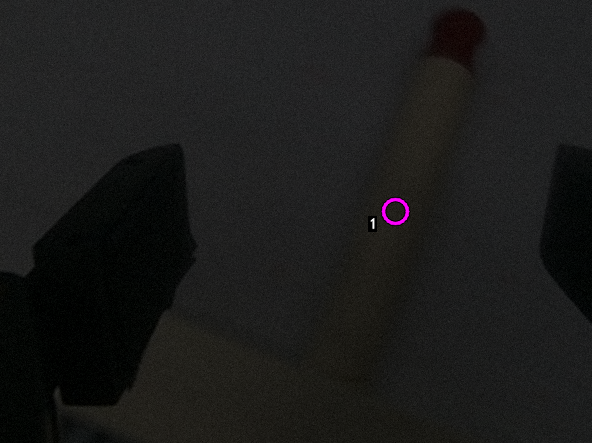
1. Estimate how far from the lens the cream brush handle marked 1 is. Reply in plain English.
185 mm or so.
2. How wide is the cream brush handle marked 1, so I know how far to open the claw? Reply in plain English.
Probably around 22 mm.
